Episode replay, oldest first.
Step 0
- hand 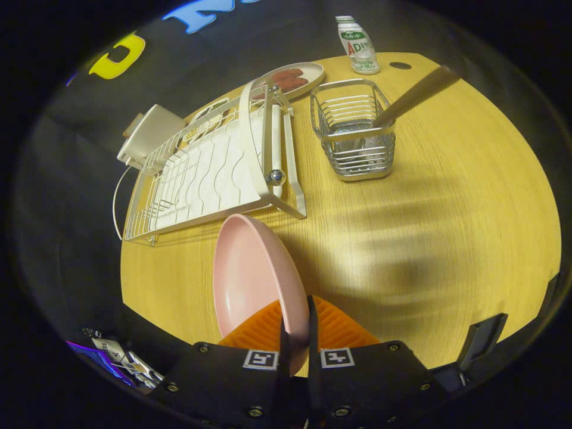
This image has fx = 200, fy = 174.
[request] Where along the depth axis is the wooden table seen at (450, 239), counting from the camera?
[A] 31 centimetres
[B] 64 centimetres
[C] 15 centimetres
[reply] C
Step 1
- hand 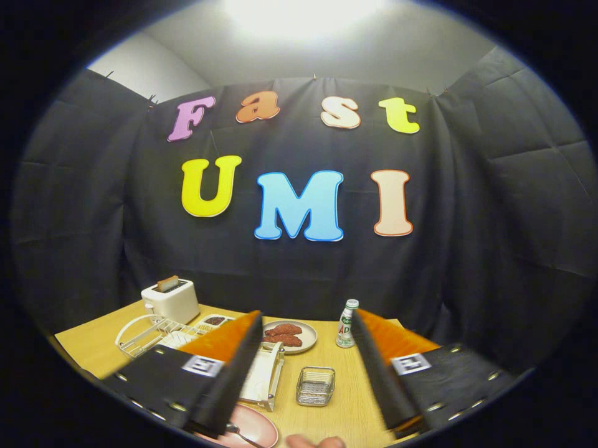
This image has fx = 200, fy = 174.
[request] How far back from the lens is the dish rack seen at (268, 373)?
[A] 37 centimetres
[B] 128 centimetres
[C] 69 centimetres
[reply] A
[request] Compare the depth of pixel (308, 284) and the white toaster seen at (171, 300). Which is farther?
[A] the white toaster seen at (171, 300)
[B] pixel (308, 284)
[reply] B
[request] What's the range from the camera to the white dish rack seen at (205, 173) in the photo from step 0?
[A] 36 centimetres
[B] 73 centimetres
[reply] A
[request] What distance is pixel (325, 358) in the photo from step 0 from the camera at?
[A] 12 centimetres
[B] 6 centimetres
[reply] B
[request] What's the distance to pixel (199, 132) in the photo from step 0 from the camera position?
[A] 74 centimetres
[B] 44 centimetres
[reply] B
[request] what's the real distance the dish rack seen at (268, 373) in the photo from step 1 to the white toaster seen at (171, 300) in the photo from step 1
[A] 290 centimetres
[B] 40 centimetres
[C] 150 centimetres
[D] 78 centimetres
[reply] B
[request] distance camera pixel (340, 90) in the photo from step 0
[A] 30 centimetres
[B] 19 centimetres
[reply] A
